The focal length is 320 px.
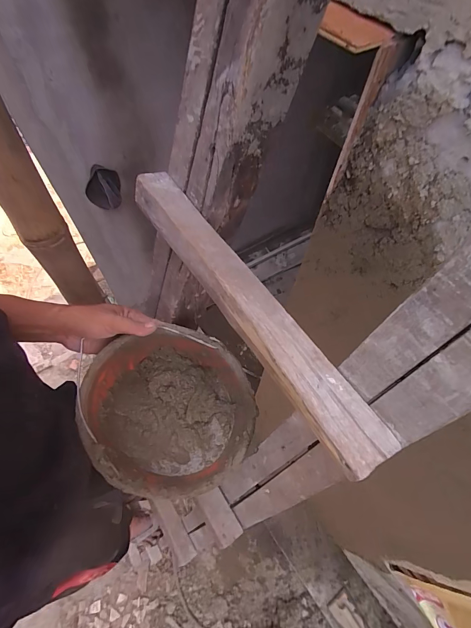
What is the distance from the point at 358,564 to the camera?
1.760m

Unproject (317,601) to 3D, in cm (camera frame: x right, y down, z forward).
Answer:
(45.9, 160.1, 179.9)

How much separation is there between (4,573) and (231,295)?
0.894 ft

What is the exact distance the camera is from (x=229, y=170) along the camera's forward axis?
13.23 inches

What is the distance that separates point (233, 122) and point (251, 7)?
0.259ft

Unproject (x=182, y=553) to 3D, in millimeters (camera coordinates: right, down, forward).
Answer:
(-128, 575, 776)

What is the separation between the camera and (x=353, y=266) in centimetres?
60.9

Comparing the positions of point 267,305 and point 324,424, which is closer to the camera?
point 324,424

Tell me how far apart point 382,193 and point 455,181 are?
104mm

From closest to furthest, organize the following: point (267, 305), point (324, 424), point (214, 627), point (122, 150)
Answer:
point (324, 424), point (267, 305), point (122, 150), point (214, 627)

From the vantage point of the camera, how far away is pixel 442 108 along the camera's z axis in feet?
1.245

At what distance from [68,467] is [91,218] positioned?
1634mm

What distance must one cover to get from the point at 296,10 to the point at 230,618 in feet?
8.170

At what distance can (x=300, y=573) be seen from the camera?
6.078 ft

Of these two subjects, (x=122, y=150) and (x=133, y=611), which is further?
(x=133, y=611)

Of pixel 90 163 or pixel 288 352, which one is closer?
pixel 288 352

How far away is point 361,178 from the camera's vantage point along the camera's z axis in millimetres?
509

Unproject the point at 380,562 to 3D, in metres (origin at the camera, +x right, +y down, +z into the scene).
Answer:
(0.643, 1.099, 1.427)

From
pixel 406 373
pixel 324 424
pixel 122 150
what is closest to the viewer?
pixel 406 373

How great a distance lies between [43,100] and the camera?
1.272 m

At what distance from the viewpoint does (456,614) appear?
1.071 m

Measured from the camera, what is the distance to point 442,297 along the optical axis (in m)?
0.207

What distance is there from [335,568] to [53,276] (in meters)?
2.174
